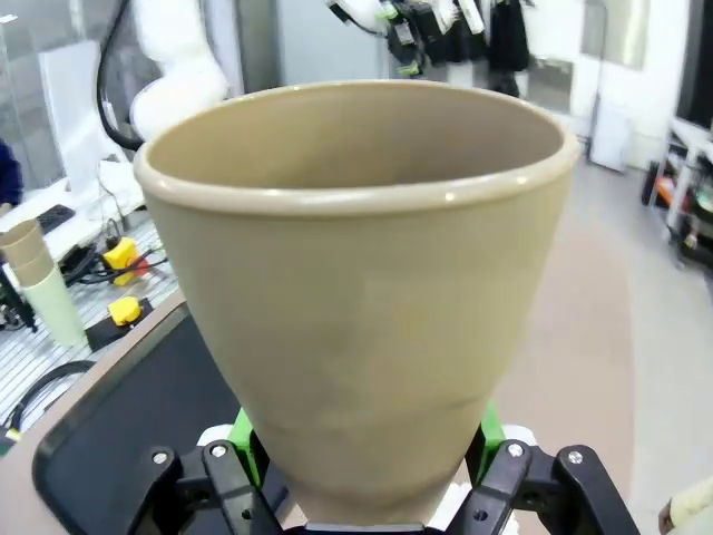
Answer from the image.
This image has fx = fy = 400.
Hey, which is nearer the camera, the spot at (x=517, y=78) or the tray seen at (x=121, y=436)?
[A] the spot at (x=517, y=78) [B] the tray seen at (x=121, y=436)
[B]
Hey, which is nearer the camera, the brown cup seen at (x=358, y=291) or the spot at (x=29, y=124)?
[A] the brown cup seen at (x=358, y=291) [B] the spot at (x=29, y=124)
[A]
Hey, which is nearer the camera, the spot at (x=418, y=426) or the spot at (x=275, y=16)?
[A] the spot at (x=418, y=426) [B] the spot at (x=275, y=16)
[A]
Hey, which is nearer the camera, the spot at (x=644, y=323) or the spot at (x=156, y=300)?
[A] the spot at (x=156, y=300) [B] the spot at (x=644, y=323)
[A]
